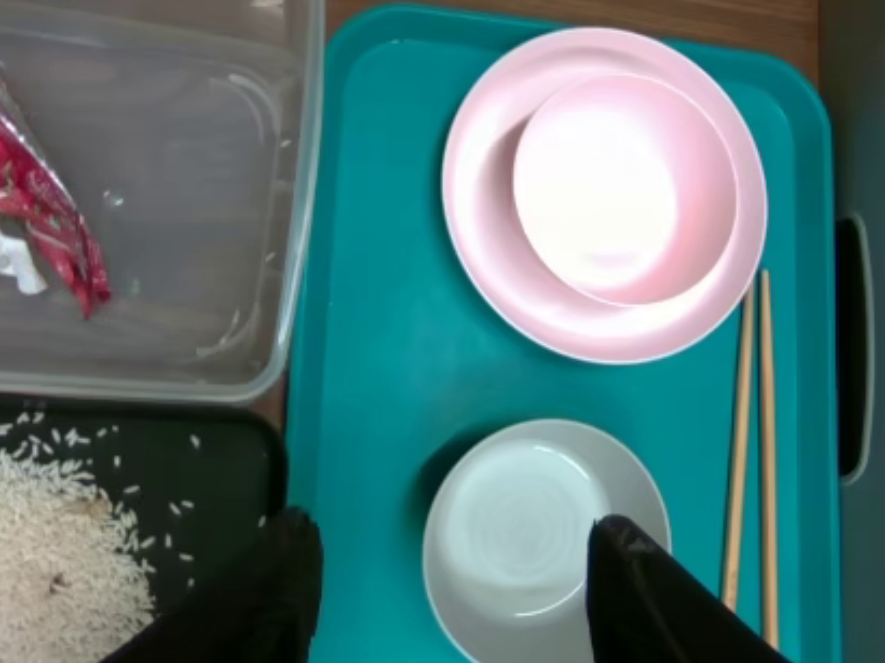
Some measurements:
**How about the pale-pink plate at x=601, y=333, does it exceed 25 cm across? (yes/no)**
No

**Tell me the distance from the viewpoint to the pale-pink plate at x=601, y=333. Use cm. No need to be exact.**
38

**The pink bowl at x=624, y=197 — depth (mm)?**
394

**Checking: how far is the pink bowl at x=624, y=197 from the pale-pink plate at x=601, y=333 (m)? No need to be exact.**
0.08

